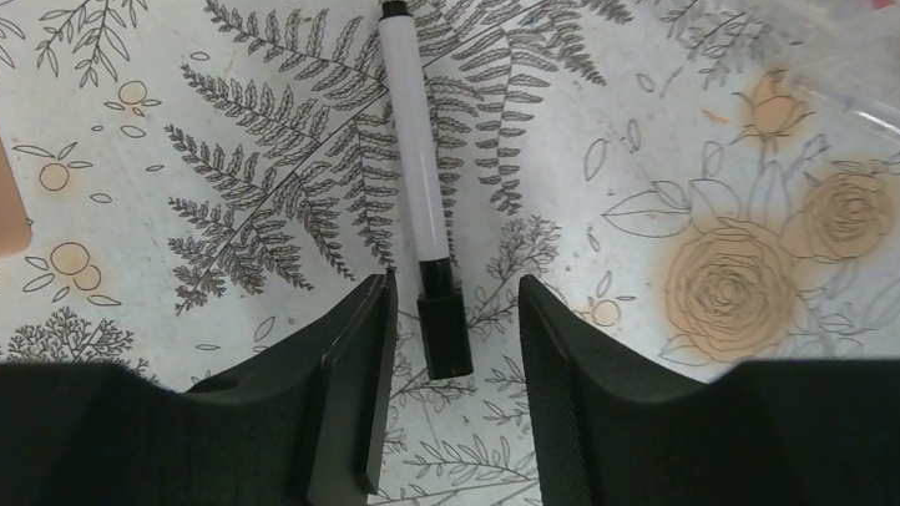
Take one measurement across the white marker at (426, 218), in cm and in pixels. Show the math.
Physical span ≈ 10.5 cm
Endpoints: (393, 0), (451, 377)
Span in the image = sqrt((451 - 393)^2 + (377 - 0)^2) = 381 px
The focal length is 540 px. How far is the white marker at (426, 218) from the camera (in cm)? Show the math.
Depth = focal length * physical span / span in the image = 540 * 10.5 / 381 = 14.9 cm
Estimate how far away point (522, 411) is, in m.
0.162
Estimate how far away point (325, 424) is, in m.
0.071
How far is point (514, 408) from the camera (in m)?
0.162
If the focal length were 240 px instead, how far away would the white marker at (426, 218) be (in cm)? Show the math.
Depth = focal length * physical span / span in the image = 240 * 10.5 / 381 = 6.6 cm
